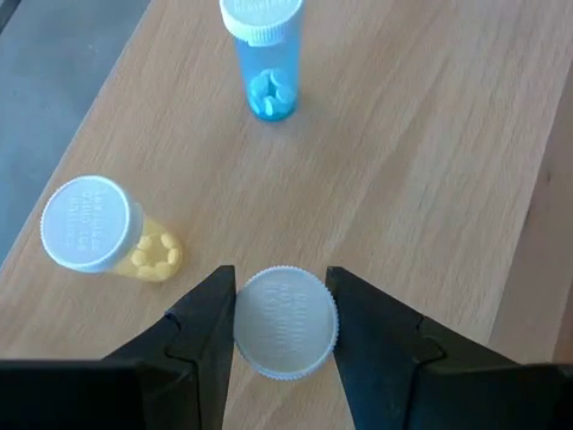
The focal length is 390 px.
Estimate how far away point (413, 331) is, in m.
0.069
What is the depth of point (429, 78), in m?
0.168
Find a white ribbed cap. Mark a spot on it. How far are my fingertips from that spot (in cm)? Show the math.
Where the fingertips would meet: pixel (287, 286), depth ~ 11.0 cm
White ribbed cap: pixel (258, 19), depth ~ 11.5 cm
Forward = object depth - fingertip depth = 11.5 - 11.0 = 0.5 cm
Right of the fingertips ~ -0.8 cm
Down from the fingertips ~ -7.8 cm
Straight-line distance = sqrt(forward**2 + right**2 + down**2) = sqrt(0.5**2 + (-0.8)**2 + (-7.8)**2) = 7.9 cm
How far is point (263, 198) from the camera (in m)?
0.164
